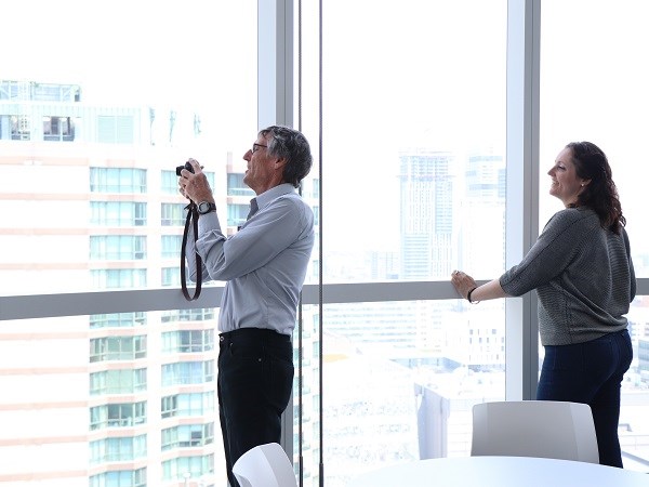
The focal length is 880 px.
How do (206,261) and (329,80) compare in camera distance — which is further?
(329,80)

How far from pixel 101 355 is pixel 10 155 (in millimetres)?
751

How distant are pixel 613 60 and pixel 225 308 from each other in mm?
2138

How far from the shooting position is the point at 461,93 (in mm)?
3602

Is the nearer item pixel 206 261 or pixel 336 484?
pixel 206 261

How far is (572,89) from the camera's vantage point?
12.3 feet

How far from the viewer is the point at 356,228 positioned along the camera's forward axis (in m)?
3.43

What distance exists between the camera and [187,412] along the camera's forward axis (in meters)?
3.22

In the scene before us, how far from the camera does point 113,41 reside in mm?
3043

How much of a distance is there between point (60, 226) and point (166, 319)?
0.50 meters

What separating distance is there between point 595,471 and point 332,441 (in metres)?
1.48

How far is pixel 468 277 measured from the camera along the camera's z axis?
3486 mm

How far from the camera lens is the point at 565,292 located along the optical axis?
3096 millimetres

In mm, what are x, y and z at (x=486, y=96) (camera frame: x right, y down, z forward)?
(680, -616, 3686)

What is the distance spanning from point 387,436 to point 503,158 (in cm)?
126

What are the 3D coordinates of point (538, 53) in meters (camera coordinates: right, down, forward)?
(0.88, -0.78, 3.60)

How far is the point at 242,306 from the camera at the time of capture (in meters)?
2.69

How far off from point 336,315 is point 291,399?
1.20 ft

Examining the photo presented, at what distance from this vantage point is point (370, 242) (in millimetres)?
3453

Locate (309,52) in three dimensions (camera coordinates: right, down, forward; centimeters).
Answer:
(-5, -72, 329)

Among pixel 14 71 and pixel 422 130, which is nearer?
pixel 14 71
